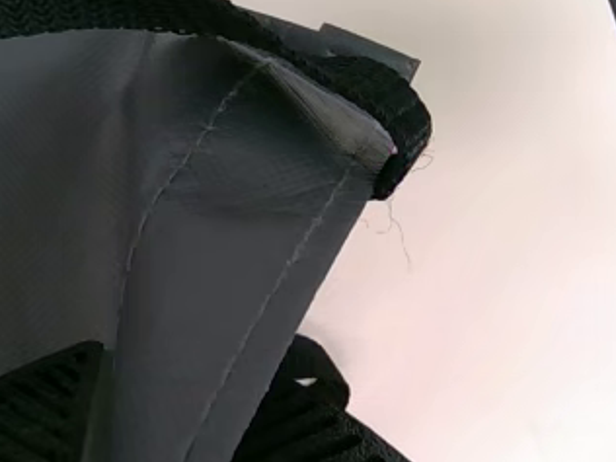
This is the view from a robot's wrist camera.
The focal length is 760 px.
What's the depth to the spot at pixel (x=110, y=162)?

It's about 0.259 m away.

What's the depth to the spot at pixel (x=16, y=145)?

It's about 0.254 m away.

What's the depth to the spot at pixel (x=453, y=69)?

It's about 0.450 m away.

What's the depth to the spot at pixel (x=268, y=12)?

It's about 0.411 m away.

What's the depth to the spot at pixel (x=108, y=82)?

It's about 0.269 m away.

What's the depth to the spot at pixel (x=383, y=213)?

It's about 0.401 m away.

